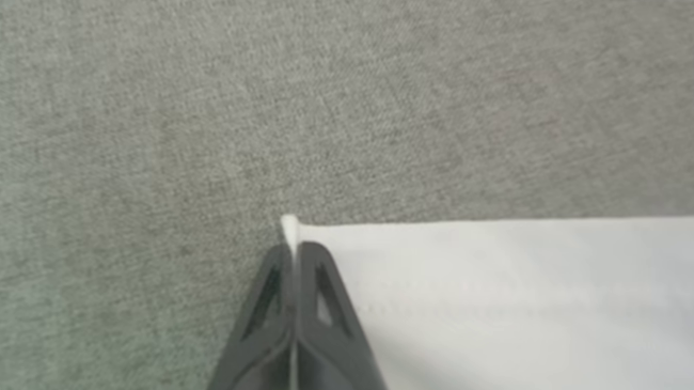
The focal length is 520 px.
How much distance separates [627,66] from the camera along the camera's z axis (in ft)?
0.377

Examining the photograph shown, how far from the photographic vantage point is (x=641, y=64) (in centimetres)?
11.6

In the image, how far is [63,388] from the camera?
0.078m

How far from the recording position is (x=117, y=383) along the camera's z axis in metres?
0.079

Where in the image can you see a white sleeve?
(618,372)

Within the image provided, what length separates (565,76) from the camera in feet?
0.373
